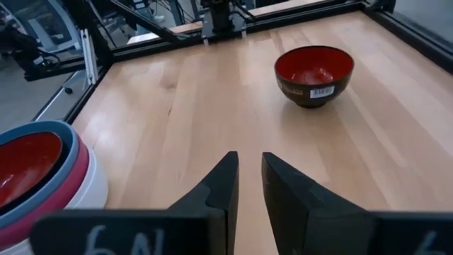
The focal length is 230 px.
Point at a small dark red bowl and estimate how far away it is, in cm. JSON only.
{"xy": [313, 68], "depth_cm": 39.2}
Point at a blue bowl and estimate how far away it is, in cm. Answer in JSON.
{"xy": [55, 127], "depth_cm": 28.3}
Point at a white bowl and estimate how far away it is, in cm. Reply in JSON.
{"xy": [90, 197], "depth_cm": 26.7}
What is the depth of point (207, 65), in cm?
55.9
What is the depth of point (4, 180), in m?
0.289
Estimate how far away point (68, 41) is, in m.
2.001
